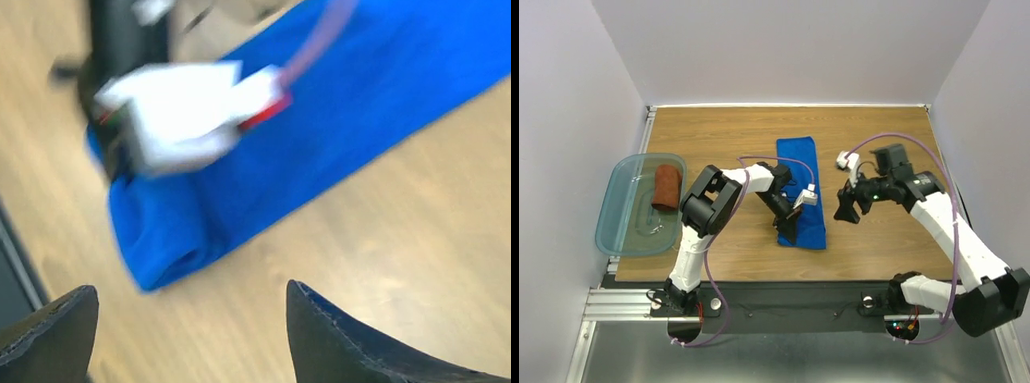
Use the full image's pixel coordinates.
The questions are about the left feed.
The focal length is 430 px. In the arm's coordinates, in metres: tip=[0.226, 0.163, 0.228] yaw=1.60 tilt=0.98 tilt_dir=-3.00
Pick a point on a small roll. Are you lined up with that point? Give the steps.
Small roll: pixel (160, 245)
Going straight down, the gripper lands at: (243, 284)
Offset right in the image ≈ -0.056 m
Offset up in the image ≈ 0.030 m
Image right, in the arm's axes = (cos(yaw), sin(yaw)) = (cos(1.60), sin(1.60)) = (-0.029, 1.000)
Image up, in the arm's axes = (-sin(yaw), cos(yaw)) = (-1.000, -0.029)
Move = offset right × image right + offset up × image up = -0.056 × (-0.029, 1.000) + 0.030 × (-1.000, -0.029) = (-0.028, -0.057) m
Goal = tip + move = (0.226, 0.163) + (-0.028, -0.057) = (0.198, 0.106) m
Length of the move = √((-0.028)² + (-0.057)²) = 0.064 m
Lined up (within 0.02 m)? 0.064 ≥ 0.02, so no
